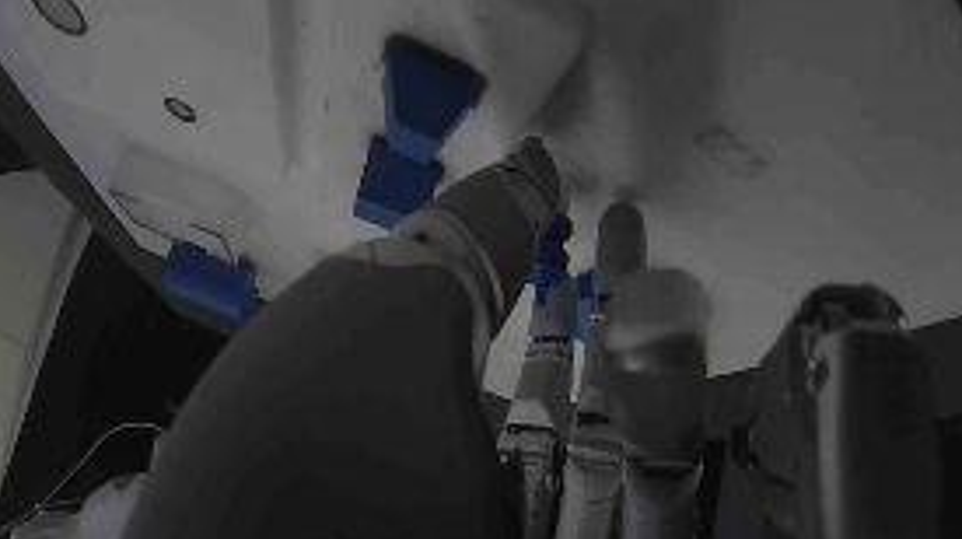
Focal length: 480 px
Side to side, the width of the blue block located at 425,99 is about 1.8 centimetres.
In camera coordinates, the blue block located at 425,99 has a depth of 9.9 centimetres.
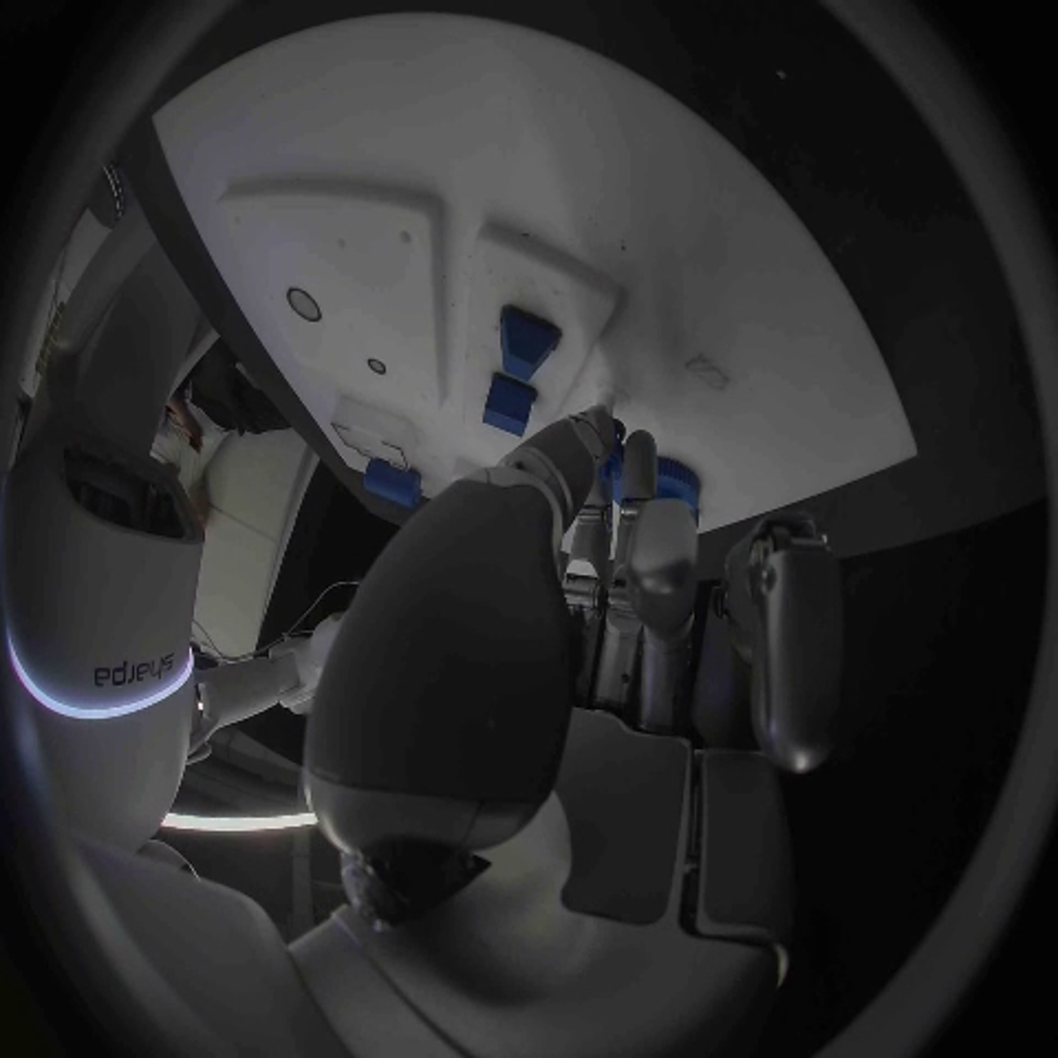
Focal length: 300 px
In camera coordinates, the blue block located at 527,340 has a depth of 10.4 centimetres.
